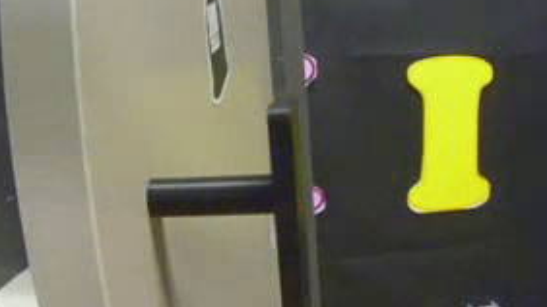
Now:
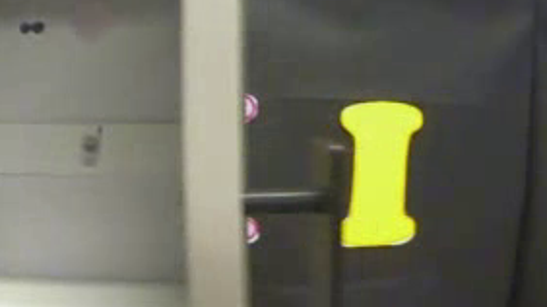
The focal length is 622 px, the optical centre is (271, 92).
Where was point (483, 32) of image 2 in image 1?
out of view
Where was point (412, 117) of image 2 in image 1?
[481, 71]
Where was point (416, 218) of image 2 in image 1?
[490, 179]
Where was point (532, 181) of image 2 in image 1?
out of view
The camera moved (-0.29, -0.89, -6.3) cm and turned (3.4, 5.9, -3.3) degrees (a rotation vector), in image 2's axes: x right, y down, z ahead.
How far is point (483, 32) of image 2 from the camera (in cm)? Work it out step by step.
Match in image 1: out of view, so can't triangulate
Depth by eye ≈ 121.3 cm
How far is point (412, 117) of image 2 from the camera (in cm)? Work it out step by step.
Match in image 1: (481, 71)
Lens distortion: too large to triangulate
Depth by eye ≈ 117.8 cm
